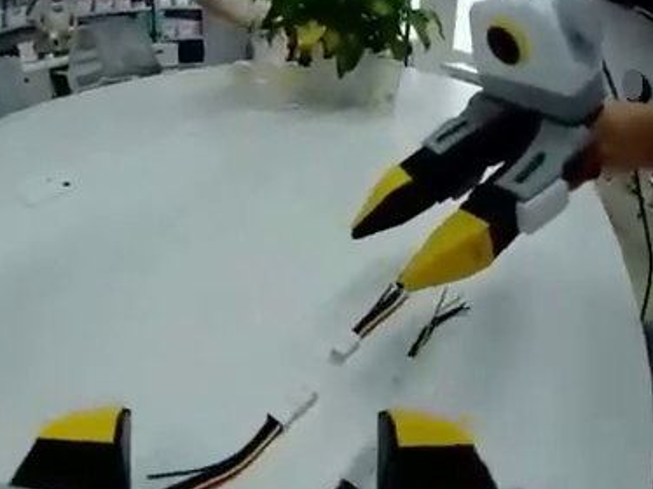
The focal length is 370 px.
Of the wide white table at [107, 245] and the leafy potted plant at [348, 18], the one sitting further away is the leafy potted plant.
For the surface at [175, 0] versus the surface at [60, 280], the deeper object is the surface at [175, 0].
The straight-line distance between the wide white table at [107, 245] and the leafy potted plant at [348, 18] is 584 millimeters.
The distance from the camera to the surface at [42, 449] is 63 millimeters.
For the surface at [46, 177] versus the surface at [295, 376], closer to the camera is the surface at [295, 376].
